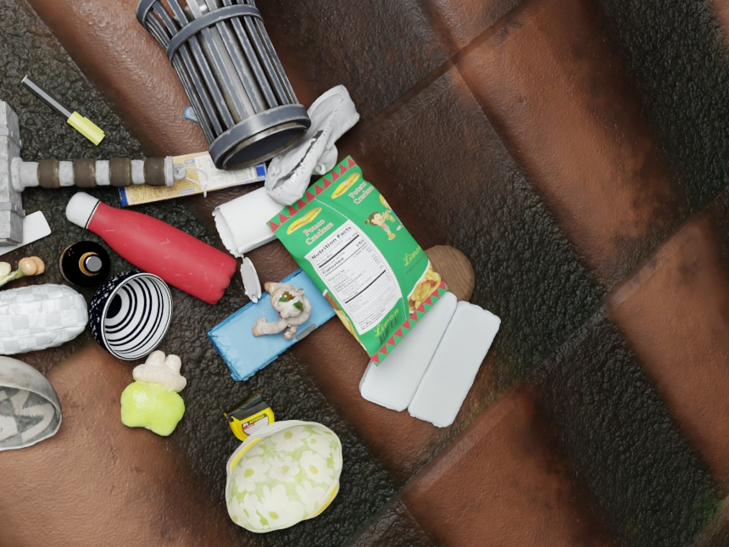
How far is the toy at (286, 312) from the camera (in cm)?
108.0
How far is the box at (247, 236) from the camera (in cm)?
111.0
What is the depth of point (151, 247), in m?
1.028
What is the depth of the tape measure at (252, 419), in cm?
114.6
